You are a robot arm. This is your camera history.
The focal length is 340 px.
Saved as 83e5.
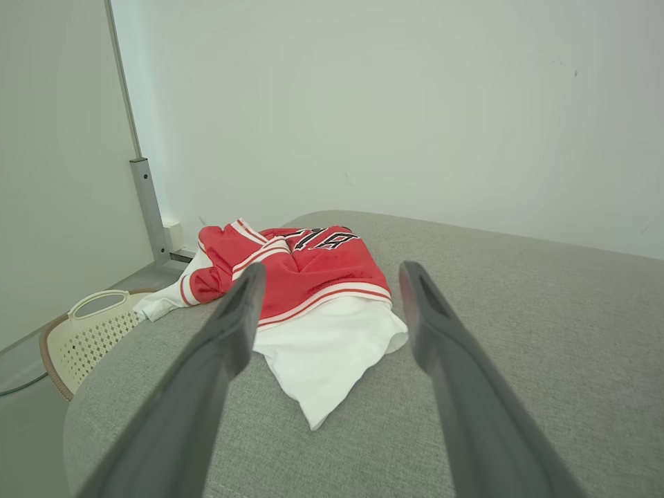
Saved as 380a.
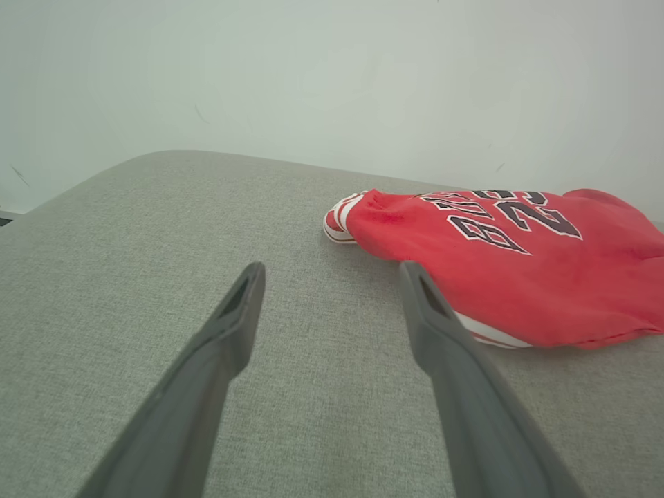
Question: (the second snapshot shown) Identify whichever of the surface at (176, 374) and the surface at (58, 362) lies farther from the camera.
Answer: The surface at (58, 362) is farther.

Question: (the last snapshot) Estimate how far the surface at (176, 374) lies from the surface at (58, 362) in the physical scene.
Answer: 190mm

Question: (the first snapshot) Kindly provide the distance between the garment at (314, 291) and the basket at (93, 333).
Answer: Roughly 685mm in a straight line.

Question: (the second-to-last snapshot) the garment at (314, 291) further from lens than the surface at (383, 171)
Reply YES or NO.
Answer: NO

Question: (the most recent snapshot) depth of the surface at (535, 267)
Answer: 245mm, roughly.

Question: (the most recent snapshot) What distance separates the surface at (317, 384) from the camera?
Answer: 198mm, roughly.

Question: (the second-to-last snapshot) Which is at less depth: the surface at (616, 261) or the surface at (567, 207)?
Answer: It's the surface at (616, 261).

